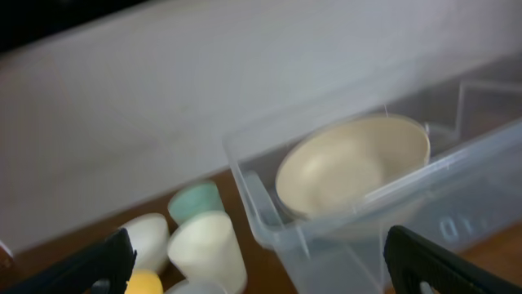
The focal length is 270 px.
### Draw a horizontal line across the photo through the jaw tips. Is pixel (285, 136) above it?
yes

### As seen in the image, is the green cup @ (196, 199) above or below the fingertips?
above

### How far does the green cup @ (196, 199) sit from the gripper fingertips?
about 0.339 m

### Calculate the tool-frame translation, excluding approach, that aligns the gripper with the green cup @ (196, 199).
left 0.102 m / down 0.184 m

